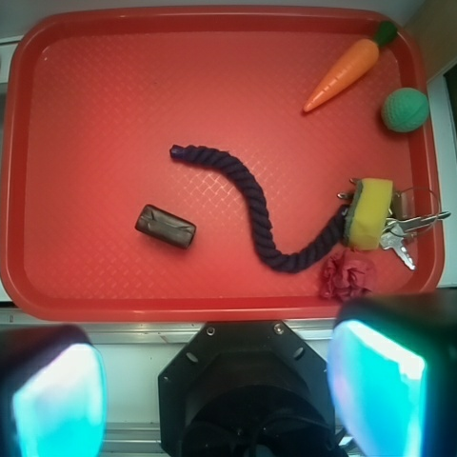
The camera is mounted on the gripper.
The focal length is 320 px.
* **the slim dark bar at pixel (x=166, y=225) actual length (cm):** 5.1
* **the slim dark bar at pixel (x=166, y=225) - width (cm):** 2.3
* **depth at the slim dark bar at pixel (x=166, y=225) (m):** 0.274
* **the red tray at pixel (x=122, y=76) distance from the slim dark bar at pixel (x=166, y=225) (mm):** 163
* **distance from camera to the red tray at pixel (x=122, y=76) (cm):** 31.0
